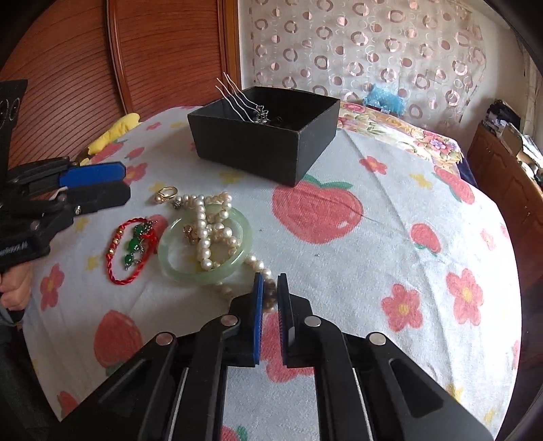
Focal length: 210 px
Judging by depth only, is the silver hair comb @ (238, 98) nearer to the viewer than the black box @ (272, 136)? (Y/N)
N

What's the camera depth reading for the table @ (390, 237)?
about 152 mm

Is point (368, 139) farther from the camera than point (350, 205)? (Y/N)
Y

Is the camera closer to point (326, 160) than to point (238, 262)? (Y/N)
N

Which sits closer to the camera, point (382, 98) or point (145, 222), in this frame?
point (145, 222)

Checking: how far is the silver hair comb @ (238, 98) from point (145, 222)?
about 192 mm

